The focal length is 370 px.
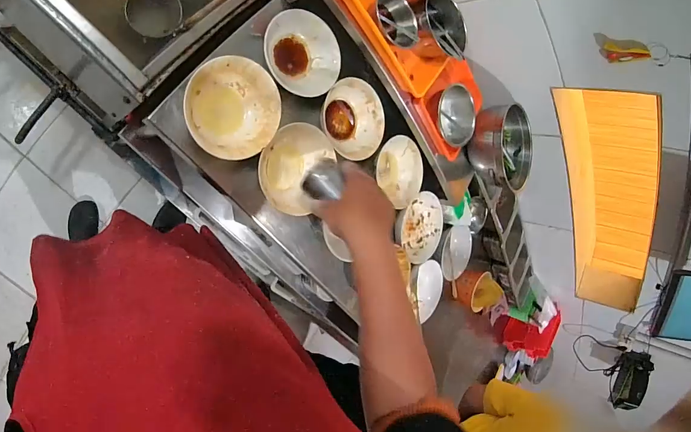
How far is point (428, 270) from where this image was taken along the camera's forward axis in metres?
0.96

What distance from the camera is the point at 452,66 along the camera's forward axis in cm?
80.6

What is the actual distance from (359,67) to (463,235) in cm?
56.6

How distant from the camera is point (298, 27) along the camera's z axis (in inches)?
23.94

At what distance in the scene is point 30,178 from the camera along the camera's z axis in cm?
93.6

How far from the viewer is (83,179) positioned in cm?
107.3

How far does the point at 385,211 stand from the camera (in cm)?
49.2

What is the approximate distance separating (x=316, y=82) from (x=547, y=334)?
1.56 meters

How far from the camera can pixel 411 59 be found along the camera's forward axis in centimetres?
69.1

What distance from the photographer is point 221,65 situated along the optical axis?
0.50 m

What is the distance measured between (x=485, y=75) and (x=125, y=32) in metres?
0.81

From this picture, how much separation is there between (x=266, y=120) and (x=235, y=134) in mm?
57

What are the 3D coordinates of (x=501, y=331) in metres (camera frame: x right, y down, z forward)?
(0.846, 0.575, 1.770)

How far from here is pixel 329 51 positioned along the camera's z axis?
63.5 cm

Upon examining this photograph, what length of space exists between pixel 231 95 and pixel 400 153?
404 millimetres

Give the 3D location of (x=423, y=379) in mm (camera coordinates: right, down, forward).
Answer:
(99, 186, 401)

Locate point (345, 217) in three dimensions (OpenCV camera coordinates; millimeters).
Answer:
(0, 2, 474)

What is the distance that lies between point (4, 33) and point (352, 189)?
3.086ft
